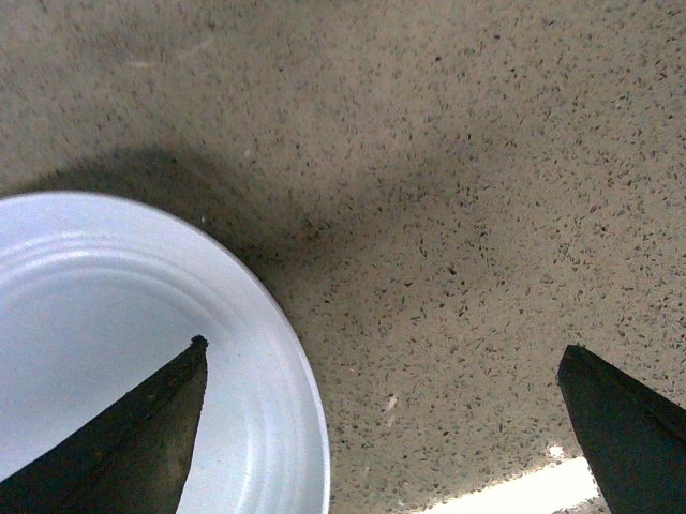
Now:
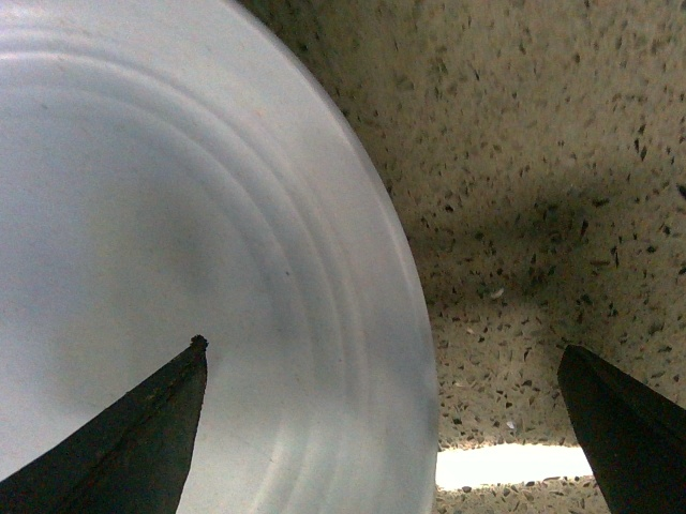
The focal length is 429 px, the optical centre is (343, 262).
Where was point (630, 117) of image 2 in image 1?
[413, 237]
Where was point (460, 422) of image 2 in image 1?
[356, 427]
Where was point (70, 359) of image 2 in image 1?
hidden
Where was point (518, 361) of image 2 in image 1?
[381, 383]
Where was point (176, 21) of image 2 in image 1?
[157, 231]
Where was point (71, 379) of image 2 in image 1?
hidden
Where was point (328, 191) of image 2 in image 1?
[253, 308]
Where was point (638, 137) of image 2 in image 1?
[419, 247]
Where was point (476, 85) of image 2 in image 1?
[328, 232]
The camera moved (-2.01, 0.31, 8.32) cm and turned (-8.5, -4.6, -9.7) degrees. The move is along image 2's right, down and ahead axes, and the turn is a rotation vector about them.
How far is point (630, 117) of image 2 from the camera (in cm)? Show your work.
Match in image 1: (413, 237)
Lens distortion: small
Without the rotation = (413, 237) rotated by (8.5, 4.6, 9.7) degrees = (459, 187)
Shift in x = 459 - 630 = -171 px
Pixels from centre = 459 - 343 = 116 px
Depth = (focal length × move right - pixels from centre × move ahead) / shift = (429 × (-2.01) - 116 × 8.32) / (-171) = (-862.29 - 965.12) / (-171) = -1827.41 / (-171) = 10.7 cm
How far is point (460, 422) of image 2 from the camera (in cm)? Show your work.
Match in image 1: (356, 427)
Lens distortion: small
Without the rotation = (356, 427) rotated by (8.5, 4.6, 9.7) degrees = (368, 361)
Shift in x = 368 - 460 = -92 px
Pixels from centre = 368 - 343 = 25 px
Depth = (focal length × move right - pixels from centre × move ahead) / shift = (429 × (-2.01) - 25 × 8.32) / (-92) = (-862.29 - 208) / (-92) = -1070.29 / (-92) = 11.6 cm
